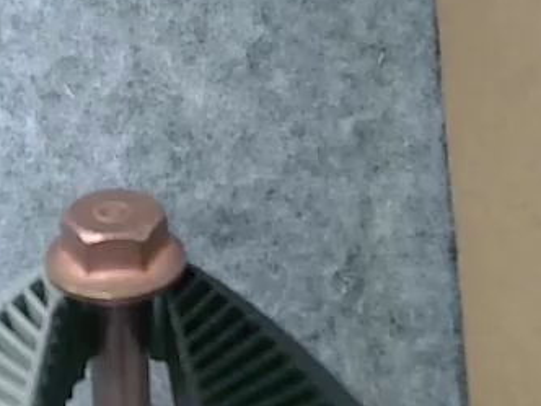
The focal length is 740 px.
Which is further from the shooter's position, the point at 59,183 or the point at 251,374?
the point at 59,183

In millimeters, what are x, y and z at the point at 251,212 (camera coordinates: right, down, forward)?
(-5, 2, 182)

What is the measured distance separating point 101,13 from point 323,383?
0.119 metres

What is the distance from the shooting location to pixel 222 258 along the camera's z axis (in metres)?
0.178

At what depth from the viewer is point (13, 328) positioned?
0.103 meters

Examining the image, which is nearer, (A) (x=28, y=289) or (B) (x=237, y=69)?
(A) (x=28, y=289)

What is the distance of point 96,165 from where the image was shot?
0.568ft

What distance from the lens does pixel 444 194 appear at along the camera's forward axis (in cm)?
19.6

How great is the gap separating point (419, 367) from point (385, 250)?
29 mm

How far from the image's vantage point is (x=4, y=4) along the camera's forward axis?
0.567 feet

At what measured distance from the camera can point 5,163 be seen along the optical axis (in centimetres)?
16.8

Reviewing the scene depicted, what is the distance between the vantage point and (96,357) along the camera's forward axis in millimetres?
118

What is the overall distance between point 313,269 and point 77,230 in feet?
0.288

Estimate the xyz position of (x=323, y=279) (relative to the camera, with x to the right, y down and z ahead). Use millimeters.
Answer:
(13, 19, 184)

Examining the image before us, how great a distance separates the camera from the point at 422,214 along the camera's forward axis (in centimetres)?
19.4

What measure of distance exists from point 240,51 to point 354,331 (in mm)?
75
